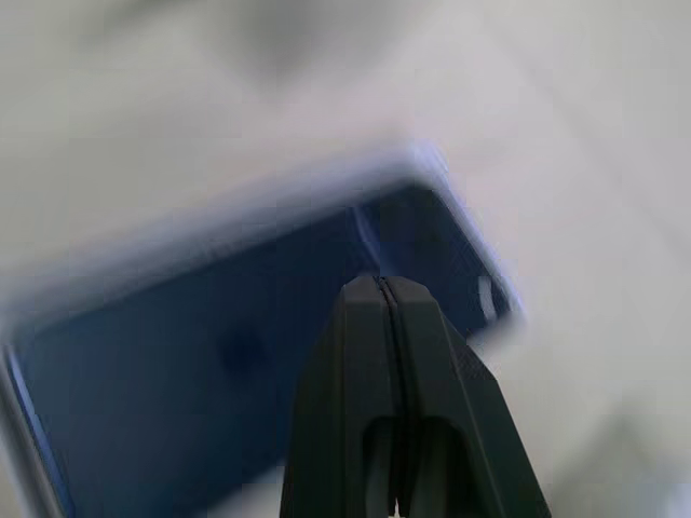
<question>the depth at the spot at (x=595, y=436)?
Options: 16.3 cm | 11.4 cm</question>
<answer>16.3 cm</answer>
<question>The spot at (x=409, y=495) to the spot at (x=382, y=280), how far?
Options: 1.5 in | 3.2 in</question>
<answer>1.5 in</answer>
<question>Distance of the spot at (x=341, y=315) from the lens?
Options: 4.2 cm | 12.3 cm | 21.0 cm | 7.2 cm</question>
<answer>7.2 cm</answer>
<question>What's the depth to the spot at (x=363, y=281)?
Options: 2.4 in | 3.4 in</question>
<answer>3.4 in</answer>
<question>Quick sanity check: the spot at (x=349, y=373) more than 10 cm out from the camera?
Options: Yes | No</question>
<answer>No</answer>
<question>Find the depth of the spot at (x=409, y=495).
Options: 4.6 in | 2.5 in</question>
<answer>2.5 in</answer>
